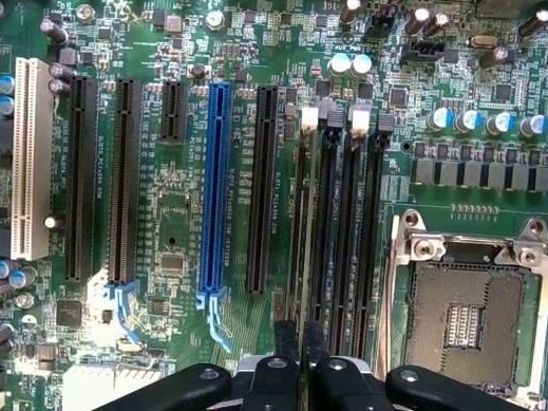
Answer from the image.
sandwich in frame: no
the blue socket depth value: 17.9 centimetres
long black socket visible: yes
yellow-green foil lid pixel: not in frame
